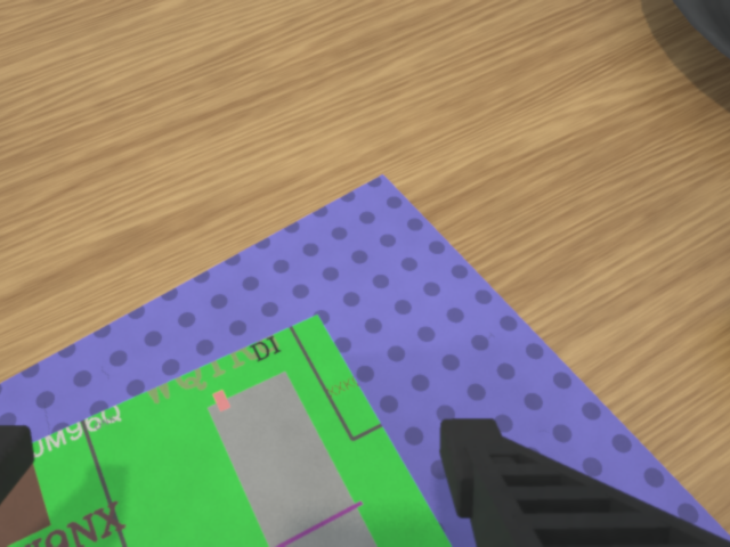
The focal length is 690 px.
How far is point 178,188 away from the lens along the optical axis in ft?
0.81

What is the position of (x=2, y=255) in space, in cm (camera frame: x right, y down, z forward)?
(-12.2, -0.6, 22.9)

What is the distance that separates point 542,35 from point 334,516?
8.78 inches

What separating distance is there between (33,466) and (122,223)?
9.5 centimetres

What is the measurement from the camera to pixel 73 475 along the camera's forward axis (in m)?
0.17

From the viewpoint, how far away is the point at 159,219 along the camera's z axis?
23.9 centimetres

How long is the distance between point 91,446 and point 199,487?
30mm

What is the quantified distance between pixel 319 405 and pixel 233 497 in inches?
1.24

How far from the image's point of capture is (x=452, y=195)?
0.25 m

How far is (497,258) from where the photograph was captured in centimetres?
23.6

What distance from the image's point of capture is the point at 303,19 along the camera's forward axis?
299 mm

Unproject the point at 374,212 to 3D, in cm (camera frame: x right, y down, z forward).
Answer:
(0.3, -2.1, 24.4)

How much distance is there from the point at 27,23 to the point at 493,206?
214 mm

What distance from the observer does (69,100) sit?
269 mm

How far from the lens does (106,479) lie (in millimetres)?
167

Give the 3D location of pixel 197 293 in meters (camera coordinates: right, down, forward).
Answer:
(-0.054, 0.006, 0.223)

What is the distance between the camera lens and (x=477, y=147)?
0.26m

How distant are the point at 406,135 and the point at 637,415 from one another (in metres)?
0.13
